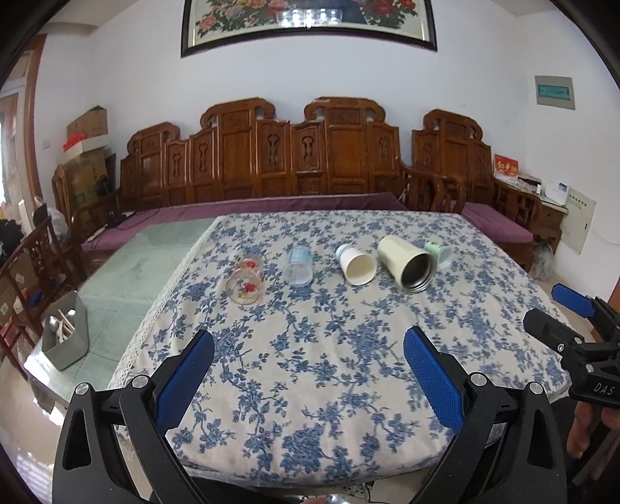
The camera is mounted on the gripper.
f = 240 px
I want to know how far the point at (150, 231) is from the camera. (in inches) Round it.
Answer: 32 inches.
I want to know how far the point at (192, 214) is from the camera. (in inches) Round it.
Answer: 50 inches.
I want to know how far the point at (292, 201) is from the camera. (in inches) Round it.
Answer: 52 inches.
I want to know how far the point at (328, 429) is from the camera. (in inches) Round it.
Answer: 9 inches.
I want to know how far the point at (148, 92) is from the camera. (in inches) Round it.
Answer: 45 inches.
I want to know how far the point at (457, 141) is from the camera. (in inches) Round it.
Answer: 51 inches.
